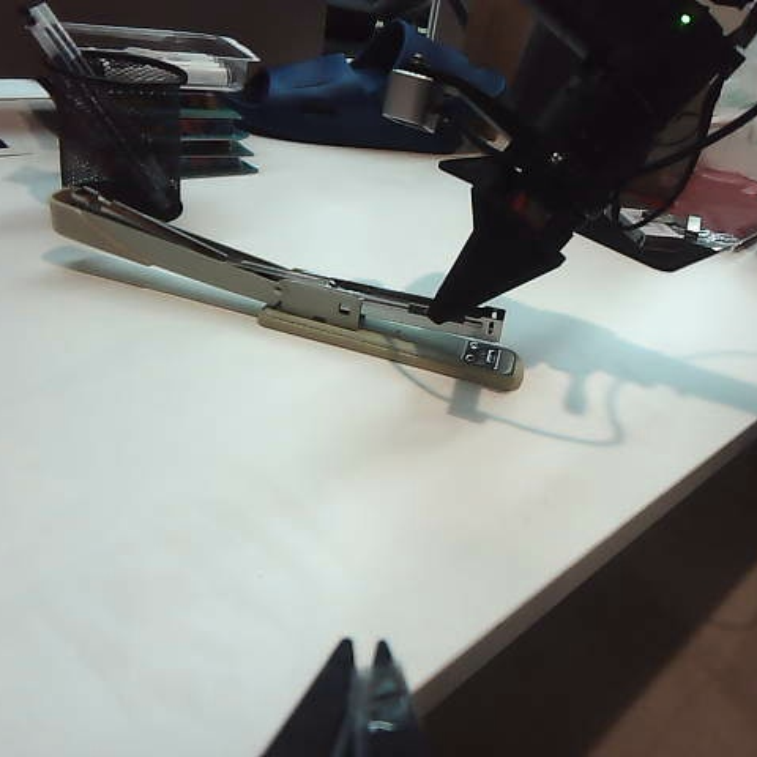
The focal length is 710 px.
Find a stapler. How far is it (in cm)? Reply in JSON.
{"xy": [308, 300], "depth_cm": 41.9}
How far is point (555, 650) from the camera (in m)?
1.142
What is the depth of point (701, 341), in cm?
52.3
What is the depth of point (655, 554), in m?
1.371
